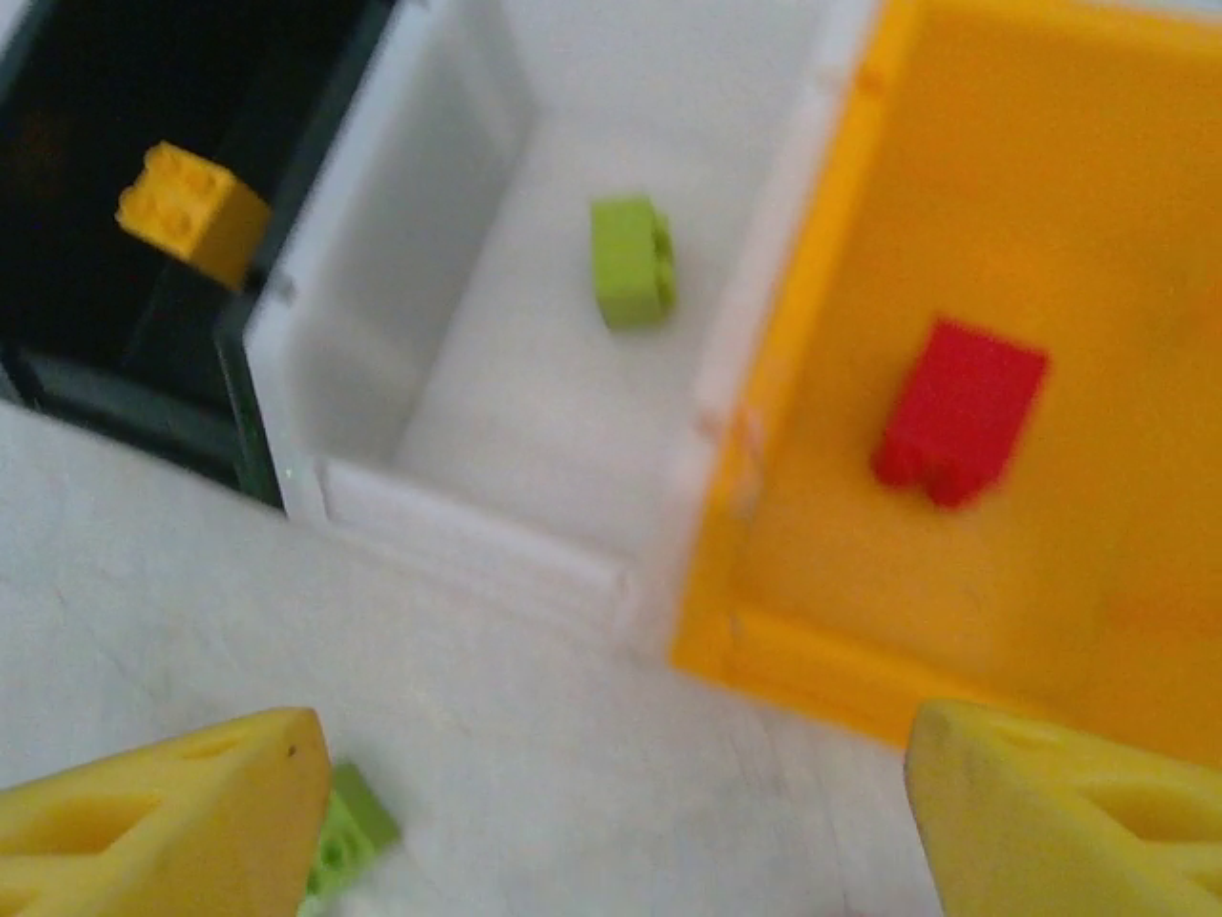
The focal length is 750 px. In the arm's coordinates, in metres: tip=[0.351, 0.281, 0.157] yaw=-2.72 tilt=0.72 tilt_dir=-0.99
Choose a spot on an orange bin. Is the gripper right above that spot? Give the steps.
Orange bin: at (802, 652)
Spot straight below the gripper: (676, 689)
Gap right in the image: about 0.033 m
Gap up in the image: about 0.010 m
Image right, in the arm's axes = (cos(yaw), sin(yaw)) = (cos(-2.72), sin(-2.72)) = (-0.912, -0.409)
Image up, in the arm's axes = (-sin(yaw), cos(yaw)) = (0.409, -0.912)
Move = gap right * image right + gap up * image up = 0.033 * (-0.912, -0.409) + 0.010 * (0.409, -0.912) = (-0.026, -0.023) m
Target = tip + move = (0.351, 0.281) + (-0.026, -0.023) = (0.325, 0.258) m
Distance to move = sqrt((-0.026)^2 + (-0.023)^2) = 0.035 m
Lined up (within 0.02 m)? 0.035 >= 0.02, so no
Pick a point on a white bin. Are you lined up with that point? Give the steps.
White bin: at (411, 251)
Spot straight below the gripper: (676, 689)
Gap right in the image: about -0.073 m
Gap up in the image: about 0.128 m
Image right, in the arm's axes = (cos(yaw), sin(yaw)) = (cos(-2.72), sin(-2.72)) = (-0.912, -0.409)
Image up, in the arm's axes = (-sin(yaw), cos(yaw)) = (0.409, -0.912)
Move = gap right * image right + gap up * image up = -0.073 * (-0.912, -0.409) + 0.128 * (0.409, -0.912) = (0.119, -0.087) m
Target = tip + move = (0.351, 0.281) + (0.119, -0.087) = (0.470, 0.194) m
Distance to move = sqrt(0.119^2 + (-0.087)^2) = 0.147 m
Lined up (within 0.02 m)? 0.147 >= 0.02, so no
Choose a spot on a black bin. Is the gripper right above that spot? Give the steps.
Black bin: at (115, 392)
Spot straight below the gripper: (676, 689)
Gap right in the image: about -0.172 m
Gap up in the image: about 0.090 m
Image right, in the arm's axes = (cos(yaw), sin(yaw)) = (cos(-2.72), sin(-2.72)) = (-0.912, -0.409)
Image up, in the arm's axes = (-sin(yaw), cos(yaw)) = (0.409, -0.912)
Move = gap right * image right + gap up * image up = -0.172 * (-0.912, -0.409) + 0.090 * (0.409, -0.912) = (0.194, -0.012) m
Target = tip + move = (0.351, 0.281) + (0.194, -0.012) = (0.545, 0.269) m
Distance to move = sqrt(0.194^2 + (-0.012)^2) = 0.194 m
Lined up (within 0.02 m)? 0.194 >= 0.02, so no
